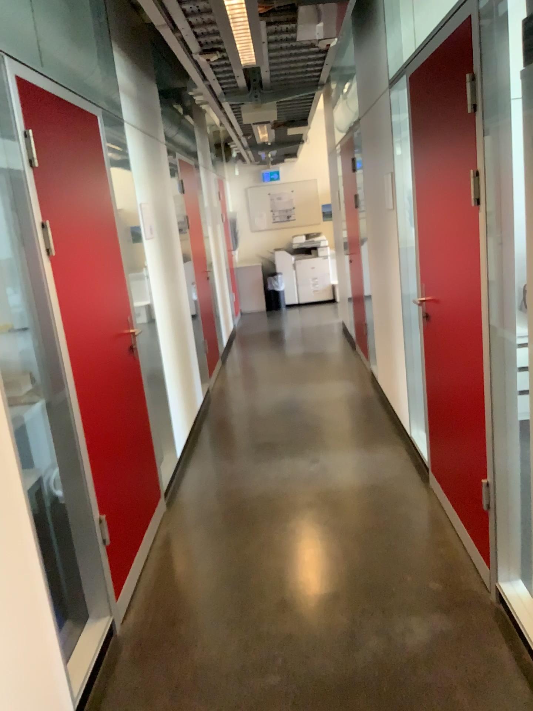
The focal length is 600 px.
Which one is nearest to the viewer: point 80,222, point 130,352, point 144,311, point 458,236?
point 458,236

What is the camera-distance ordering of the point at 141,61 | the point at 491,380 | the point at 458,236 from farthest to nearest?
the point at 141,61 > the point at 458,236 > the point at 491,380

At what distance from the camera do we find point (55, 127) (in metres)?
2.27

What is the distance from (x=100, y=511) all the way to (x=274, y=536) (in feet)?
3.25

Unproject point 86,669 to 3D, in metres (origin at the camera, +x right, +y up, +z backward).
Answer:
(-0.63, -1.13, -2.09)

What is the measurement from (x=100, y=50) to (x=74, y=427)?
2.40 meters

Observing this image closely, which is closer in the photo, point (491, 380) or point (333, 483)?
point (491, 380)

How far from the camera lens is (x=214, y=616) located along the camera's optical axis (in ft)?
7.91

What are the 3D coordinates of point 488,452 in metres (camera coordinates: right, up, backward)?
(0.81, -0.38, -2.17)

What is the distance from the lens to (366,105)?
158 inches

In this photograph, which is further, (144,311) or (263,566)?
(144,311)

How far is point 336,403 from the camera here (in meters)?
4.84

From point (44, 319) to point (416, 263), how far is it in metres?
1.76

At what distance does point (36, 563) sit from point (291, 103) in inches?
140

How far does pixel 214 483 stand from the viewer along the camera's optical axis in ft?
11.9

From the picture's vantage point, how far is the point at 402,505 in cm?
310

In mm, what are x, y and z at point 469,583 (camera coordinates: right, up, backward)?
(824, -952, -2406)

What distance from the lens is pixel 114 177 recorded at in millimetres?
3145

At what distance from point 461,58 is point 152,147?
2445mm

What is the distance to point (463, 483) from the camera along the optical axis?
2.64 m

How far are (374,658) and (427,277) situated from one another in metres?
1.60

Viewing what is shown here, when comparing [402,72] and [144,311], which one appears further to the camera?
[144,311]

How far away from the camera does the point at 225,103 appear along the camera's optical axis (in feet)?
12.5
